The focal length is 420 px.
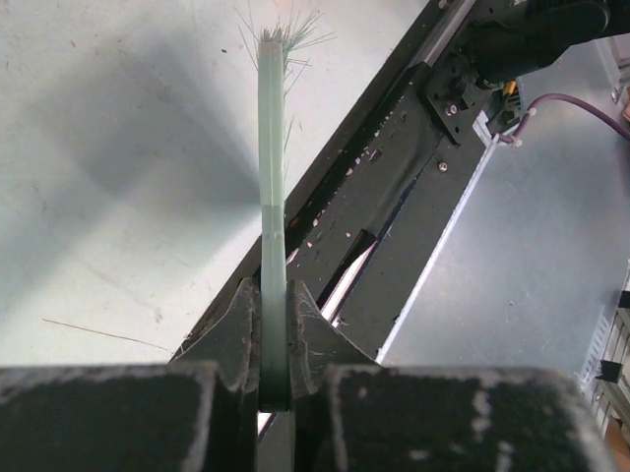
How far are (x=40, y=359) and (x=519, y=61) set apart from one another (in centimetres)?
43.8

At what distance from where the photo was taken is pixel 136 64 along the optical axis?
244mm

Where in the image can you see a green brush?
(271, 177)

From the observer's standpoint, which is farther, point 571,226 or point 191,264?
point 571,226

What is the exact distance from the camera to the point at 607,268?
0.641m

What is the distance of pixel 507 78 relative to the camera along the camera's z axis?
1.375ft

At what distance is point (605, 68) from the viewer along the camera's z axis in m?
0.642

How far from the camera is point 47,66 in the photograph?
0.215 metres

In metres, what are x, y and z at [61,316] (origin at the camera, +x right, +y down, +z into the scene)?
(-0.138, 0.044, 0.219)

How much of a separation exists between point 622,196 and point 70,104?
0.755 m

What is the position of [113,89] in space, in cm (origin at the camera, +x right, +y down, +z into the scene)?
(-11.6, -8.4, 23.5)

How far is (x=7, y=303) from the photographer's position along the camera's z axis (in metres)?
0.203

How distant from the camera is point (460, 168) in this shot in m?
0.424

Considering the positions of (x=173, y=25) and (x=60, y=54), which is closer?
(x=60, y=54)

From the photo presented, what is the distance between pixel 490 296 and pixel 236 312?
40.9 centimetres

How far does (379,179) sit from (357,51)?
0.351ft

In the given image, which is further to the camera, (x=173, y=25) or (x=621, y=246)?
(x=621, y=246)

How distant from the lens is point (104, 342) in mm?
232
